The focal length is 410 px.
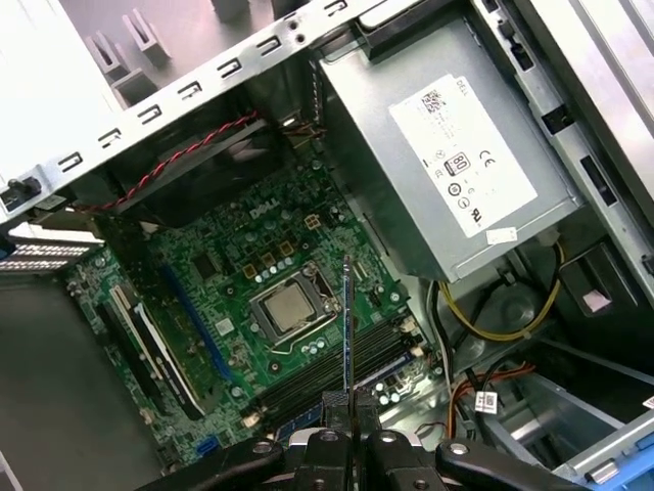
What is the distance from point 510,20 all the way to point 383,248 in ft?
0.638

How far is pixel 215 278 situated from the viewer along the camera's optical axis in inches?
13.67

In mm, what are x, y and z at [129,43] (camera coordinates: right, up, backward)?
(-173, 182, -354)

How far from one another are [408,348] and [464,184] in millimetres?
171

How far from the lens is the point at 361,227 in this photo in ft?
1.146

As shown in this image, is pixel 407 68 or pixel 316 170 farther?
pixel 316 170

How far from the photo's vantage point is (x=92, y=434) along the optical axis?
0.947ft

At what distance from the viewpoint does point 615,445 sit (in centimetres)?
19.8

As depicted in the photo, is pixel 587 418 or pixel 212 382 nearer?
pixel 587 418

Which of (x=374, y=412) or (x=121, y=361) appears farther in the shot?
(x=121, y=361)

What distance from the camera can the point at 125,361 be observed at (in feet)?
1.130

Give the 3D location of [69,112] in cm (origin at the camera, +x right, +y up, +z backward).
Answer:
(-23.2, 12.5, -36.5)

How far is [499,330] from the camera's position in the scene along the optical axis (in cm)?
35.4

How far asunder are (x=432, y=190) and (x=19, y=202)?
0.201 metres

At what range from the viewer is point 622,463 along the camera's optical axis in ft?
0.650

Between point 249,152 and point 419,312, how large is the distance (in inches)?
7.89

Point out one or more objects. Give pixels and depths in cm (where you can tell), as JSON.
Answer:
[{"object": "stick", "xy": [347, 323]}, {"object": "processor socket", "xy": [291, 307], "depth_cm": 34.1}]

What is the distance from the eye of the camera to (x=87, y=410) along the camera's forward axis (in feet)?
0.970
